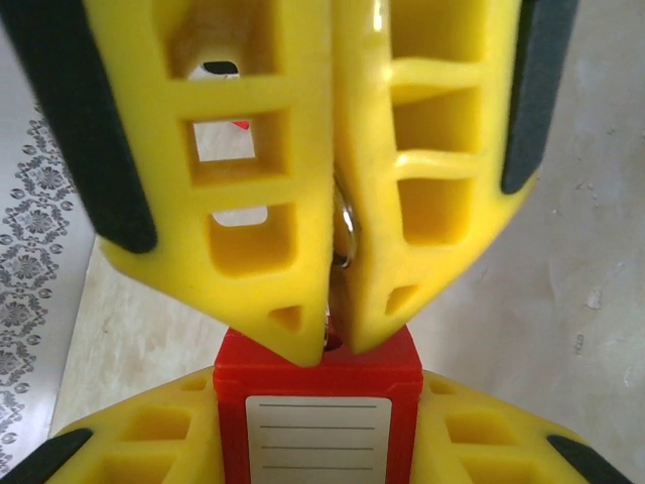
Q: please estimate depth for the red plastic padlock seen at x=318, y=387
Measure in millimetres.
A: It's about 71 mm away.
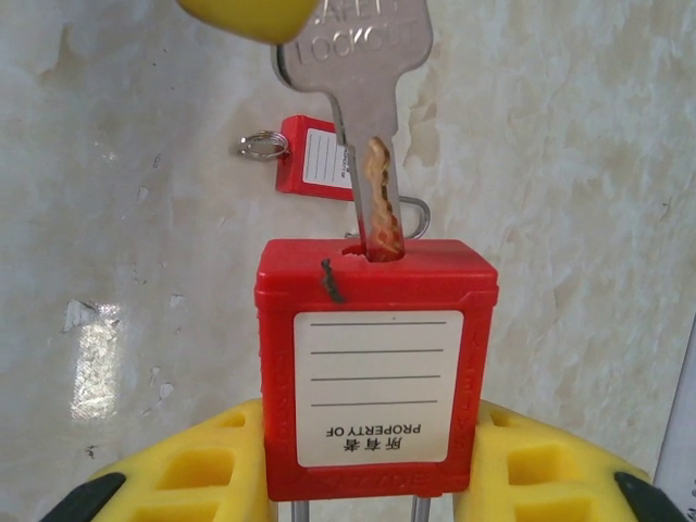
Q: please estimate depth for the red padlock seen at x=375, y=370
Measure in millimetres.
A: It's about 69 mm away.
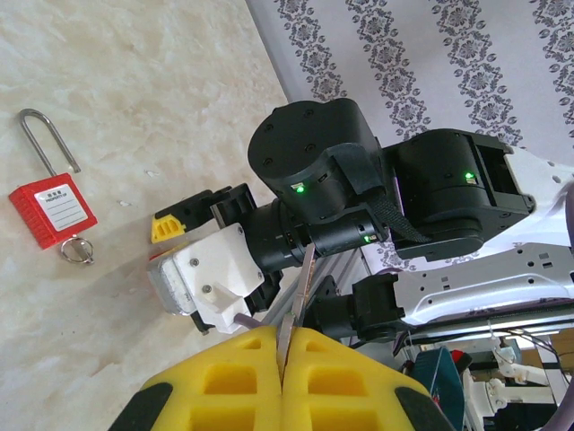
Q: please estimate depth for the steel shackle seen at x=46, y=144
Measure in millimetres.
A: It's about 282 mm away.
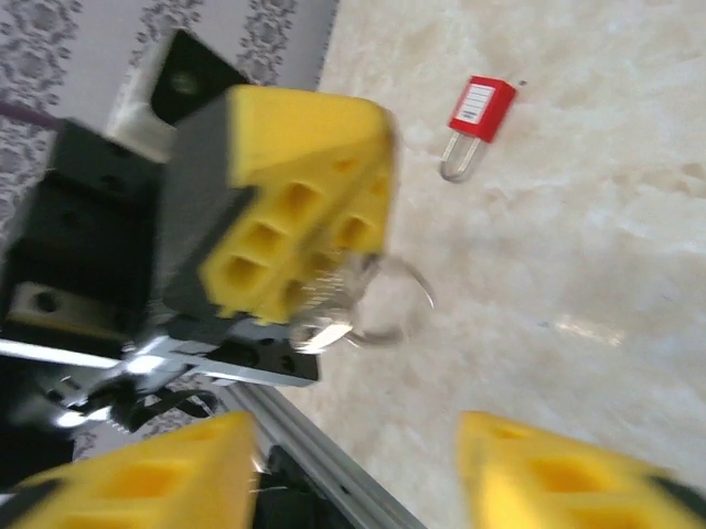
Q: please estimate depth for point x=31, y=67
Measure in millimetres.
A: It's about 522 mm away.
